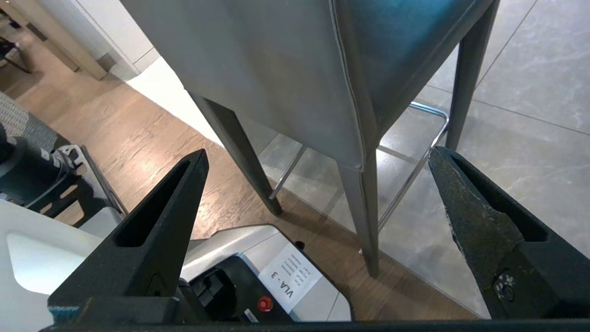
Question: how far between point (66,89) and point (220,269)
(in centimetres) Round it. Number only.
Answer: 197

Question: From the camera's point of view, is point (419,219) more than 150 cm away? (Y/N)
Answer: N

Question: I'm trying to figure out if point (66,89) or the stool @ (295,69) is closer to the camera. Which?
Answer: stool @ (295,69)

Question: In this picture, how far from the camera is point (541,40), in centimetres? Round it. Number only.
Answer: 103

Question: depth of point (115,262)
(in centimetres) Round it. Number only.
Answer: 7

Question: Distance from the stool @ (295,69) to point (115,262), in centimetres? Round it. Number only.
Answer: 24

